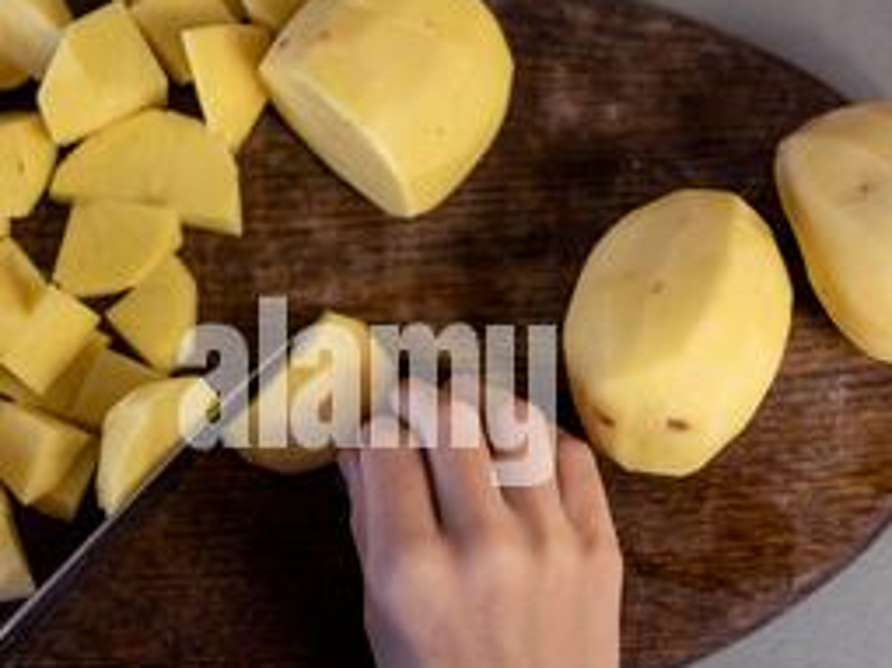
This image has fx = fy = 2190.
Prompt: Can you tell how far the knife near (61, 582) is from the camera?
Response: I'd estimate 0.619 meters.

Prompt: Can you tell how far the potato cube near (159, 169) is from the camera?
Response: I'd estimate 0.657 meters.

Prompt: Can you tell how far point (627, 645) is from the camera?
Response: I'd estimate 0.632 meters.

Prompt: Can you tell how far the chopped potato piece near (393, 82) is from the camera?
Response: I'd estimate 0.633 meters.

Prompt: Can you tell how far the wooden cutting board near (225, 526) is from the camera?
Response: I'd estimate 0.639 meters.

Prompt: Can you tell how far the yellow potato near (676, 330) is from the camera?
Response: I'd estimate 0.605 meters.

